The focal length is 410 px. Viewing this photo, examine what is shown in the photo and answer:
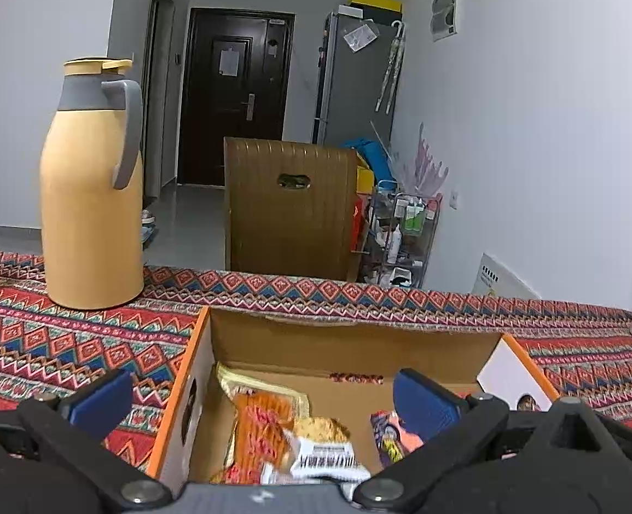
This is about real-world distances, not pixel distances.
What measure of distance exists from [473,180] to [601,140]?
2.616ft

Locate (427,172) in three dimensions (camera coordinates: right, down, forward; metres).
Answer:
(0.635, -0.475, 2.219)

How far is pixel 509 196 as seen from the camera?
4.678 ft

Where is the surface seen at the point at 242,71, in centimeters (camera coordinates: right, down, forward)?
(-77.8, -210.5, 424.2)

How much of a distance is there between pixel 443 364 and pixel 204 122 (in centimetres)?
452.1

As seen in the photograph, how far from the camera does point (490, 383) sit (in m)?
0.41

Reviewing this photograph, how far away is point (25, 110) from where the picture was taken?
6.907 ft

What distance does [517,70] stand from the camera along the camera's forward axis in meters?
1.34

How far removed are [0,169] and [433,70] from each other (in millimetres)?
2935

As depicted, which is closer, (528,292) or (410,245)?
(528,292)

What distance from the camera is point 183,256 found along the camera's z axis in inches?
101.79

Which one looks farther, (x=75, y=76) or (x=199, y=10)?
(x=199, y=10)

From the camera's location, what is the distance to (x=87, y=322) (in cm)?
42.5

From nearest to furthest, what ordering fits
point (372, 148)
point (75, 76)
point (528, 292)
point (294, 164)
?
1. point (75, 76)
2. point (294, 164)
3. point (528, 292)
4. point (372, 148)

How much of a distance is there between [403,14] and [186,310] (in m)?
2.99

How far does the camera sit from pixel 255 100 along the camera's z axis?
4.39 meters

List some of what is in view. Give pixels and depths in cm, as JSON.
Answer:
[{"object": "barcode-labelled packet", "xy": [325, 454], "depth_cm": 27.0}, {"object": "tall yellow thermos", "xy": [93, 185], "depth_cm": 40.6}, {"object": "orange noodle packet", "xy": [262, 432], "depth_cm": 29.6}, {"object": "open cardboard box", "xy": [347, 344], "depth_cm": 40.2}]

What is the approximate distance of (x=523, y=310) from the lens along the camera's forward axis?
650 mm
